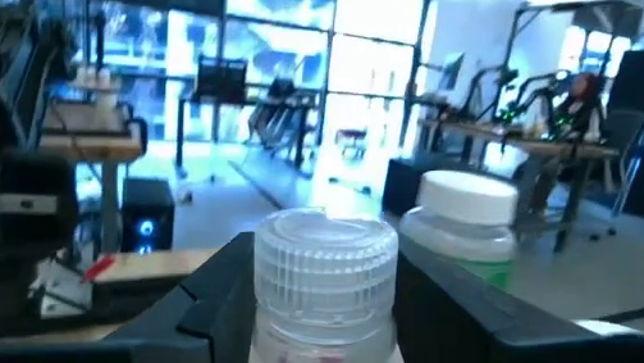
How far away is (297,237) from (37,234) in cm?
22.2

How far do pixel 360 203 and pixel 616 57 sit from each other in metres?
2.63

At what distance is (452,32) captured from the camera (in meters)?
4.37

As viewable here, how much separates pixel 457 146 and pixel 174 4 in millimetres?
3133

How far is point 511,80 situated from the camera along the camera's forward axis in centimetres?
348.3

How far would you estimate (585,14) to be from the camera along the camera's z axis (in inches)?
145.51

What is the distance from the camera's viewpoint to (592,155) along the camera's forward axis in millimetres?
2946

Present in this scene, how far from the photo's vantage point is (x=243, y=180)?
394.1 centimetres

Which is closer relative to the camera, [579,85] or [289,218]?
[289,218]

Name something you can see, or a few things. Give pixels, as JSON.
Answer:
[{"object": "clear vial", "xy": [323, 308]}]

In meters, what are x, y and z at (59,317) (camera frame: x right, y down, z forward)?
(-0.292, 0.151, 0.433)

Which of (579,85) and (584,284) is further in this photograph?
(579,85)

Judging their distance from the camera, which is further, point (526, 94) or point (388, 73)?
point (388, 73)

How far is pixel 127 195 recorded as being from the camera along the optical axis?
180.7 cm

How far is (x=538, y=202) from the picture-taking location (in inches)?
120.29

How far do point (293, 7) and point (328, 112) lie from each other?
4.005ft

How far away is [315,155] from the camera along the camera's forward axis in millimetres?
4921

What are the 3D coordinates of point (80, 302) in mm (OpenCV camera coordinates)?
(-282, 140, 456)
